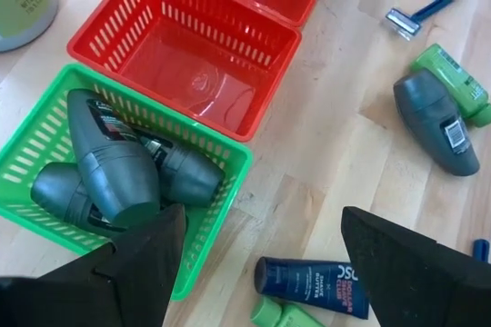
To point right at the green tube at <458, 81>, the image-frame shift for the gripper is up.
From the end effector fingertips to the dark-blue tube at <314, 283> it is 0.151 meters.
From the end effector fingertips to the red basket at <190, 67> it is 0.216 meters.
Along its own axes, the gripper should go toward the blue razor by 0.188 meters to the right and 0.102 meters up.
Measured against the claw, the green tube at <458, 81> lies right.
The forward offset of the blue razor from the gripper's fingertips along the approach axis is 0.274 meters.
Distance from the claw tips to the green basket at <12, 185> is estimated at 0.193 meters.
